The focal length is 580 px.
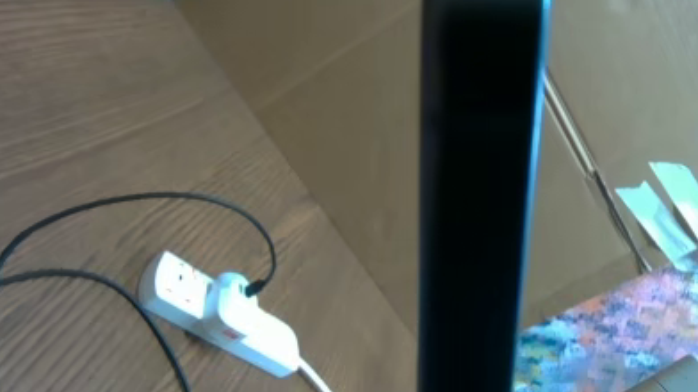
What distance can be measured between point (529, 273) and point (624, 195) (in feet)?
0.713

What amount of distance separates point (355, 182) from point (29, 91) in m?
0.516

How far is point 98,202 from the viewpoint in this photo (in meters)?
0.602

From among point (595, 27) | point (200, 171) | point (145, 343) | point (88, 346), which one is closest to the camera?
point (88, 346)

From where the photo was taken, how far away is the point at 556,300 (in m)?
1.034

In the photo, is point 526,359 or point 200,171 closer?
point 200,171

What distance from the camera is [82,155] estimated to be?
0.621 meters

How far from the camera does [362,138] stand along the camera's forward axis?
3.233 ft

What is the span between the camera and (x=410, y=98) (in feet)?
3.126

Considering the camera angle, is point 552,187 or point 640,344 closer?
point 552,187

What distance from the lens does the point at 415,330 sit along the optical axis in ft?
3.571

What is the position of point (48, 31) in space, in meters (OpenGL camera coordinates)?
(-0.316, 0.174, -0.685)

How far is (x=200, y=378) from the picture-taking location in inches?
22.95

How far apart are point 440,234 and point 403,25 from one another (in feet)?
3.003

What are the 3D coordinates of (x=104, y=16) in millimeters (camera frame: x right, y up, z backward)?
(-300, 221, -791)

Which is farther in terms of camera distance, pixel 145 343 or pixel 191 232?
pixel 191 232

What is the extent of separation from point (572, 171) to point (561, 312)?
278 millimetres

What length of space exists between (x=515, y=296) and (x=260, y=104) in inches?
38.32

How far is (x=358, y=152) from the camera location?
3.261ft

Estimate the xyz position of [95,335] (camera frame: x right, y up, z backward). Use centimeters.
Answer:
(-21.1, -11.9, -51.2)

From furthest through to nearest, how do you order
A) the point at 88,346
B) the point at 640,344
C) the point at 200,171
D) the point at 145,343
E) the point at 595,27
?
1. the point at 640,344
2. the point at 595,27
3. the point at 200,171
4. the point at 145,343
5. the point at 88,346

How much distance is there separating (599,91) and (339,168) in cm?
44.7

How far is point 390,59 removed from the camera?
0.940m
